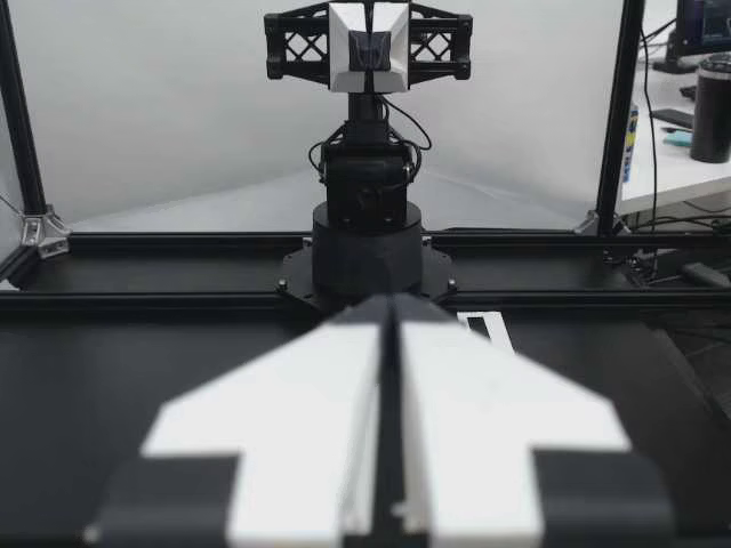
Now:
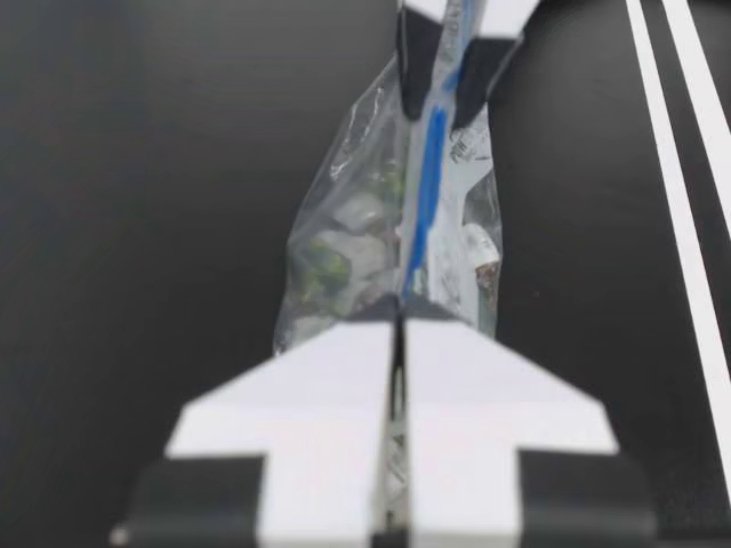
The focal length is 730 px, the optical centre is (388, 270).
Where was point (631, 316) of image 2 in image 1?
out of view
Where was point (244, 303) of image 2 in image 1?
out of view
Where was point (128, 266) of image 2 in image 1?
out of view
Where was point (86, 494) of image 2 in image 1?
out of view
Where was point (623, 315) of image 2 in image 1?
out of view
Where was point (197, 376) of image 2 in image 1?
out of view
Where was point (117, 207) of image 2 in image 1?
out of view
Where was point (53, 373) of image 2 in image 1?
out of view
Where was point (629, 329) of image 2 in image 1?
out of view
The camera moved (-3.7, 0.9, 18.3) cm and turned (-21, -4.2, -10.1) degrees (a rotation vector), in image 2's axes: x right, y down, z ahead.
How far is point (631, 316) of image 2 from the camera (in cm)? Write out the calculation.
Same point in image 1: out of view, so can't triangulate
Estimated depth ≈ 25.5 cm
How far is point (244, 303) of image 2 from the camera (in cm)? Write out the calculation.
Same point in image 1: out of view, so can't triangulate
Estimated depth ≈ 26.1 cm
